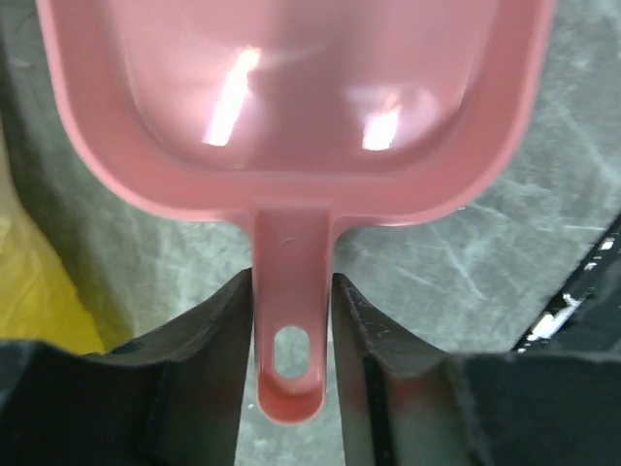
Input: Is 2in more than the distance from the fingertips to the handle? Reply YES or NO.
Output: YES
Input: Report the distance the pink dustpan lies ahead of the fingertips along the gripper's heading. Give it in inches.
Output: The pink dustpan is 1.6in ahead.
